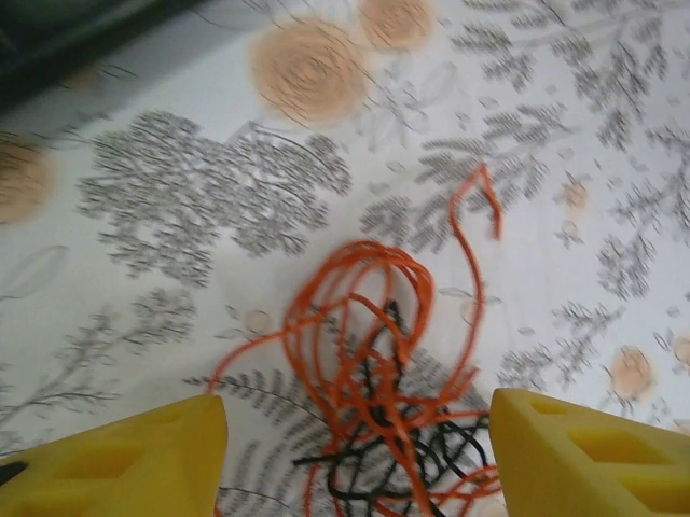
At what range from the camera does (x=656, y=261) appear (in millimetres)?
164

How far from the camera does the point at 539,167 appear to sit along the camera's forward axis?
16.1 cm

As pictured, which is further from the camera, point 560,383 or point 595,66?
point 595,66

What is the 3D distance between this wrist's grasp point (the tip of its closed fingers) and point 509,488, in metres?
0.03

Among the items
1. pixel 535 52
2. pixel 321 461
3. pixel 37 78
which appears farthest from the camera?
pixel 535 52

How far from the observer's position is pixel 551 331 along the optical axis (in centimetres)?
15.1

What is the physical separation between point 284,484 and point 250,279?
2.51 inches

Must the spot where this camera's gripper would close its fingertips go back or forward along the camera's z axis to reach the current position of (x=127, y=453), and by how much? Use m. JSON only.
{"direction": "back", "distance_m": 0.020}

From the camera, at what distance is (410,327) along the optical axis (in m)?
0.14

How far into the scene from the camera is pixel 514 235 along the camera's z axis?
0.508 ft

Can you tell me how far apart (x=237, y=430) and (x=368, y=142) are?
0.10m

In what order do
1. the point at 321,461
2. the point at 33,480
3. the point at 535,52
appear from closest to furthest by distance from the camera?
the point at 33,480, the point at 321,461, the point at 535,52

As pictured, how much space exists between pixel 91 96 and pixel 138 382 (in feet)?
0.31

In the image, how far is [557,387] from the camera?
0.485 ft

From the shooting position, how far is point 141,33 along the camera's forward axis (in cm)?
11.8

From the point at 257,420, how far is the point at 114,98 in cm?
11.4

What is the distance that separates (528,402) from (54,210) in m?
0.14

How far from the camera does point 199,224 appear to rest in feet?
0.45

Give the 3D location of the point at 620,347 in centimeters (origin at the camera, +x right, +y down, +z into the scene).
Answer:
(10.1, 3.3, 15.5)

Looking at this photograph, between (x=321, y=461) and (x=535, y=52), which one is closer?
(x=321, y=461)

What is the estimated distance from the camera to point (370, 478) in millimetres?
132

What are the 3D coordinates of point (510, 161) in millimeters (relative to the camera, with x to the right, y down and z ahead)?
(62, -37, 160)

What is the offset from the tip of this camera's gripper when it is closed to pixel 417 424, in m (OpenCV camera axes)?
(0.020, 0.019, 0.040)

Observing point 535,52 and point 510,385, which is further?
point 535,52

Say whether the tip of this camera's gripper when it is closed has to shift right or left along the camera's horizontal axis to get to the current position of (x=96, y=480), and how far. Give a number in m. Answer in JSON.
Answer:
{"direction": "left", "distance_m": 0.038}

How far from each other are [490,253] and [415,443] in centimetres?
7.0

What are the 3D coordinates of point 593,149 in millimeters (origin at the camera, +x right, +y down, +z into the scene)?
(98, -44, 167)
